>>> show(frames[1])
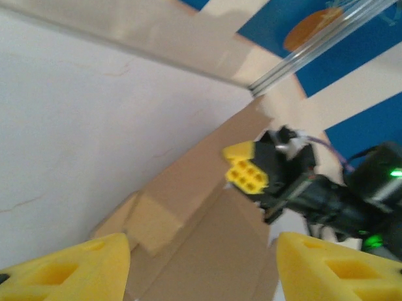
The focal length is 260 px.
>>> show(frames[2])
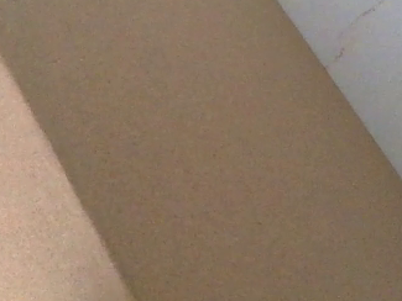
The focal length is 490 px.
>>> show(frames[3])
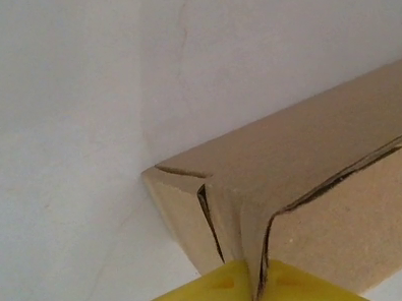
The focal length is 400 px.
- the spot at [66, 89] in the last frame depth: 10 inches
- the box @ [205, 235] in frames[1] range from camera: 17 inches
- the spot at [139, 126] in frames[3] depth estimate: 11 inches
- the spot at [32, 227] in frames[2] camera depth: 4 inches
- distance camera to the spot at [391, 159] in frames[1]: 11 inches
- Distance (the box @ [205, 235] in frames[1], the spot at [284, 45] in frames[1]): 23 inches
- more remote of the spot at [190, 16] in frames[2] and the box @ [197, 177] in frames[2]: The spot at [190, 16] in frames[2]
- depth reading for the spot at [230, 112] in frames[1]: 27 inches
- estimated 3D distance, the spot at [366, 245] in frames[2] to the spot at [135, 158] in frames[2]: 3 inches
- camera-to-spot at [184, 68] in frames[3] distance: 11 inches
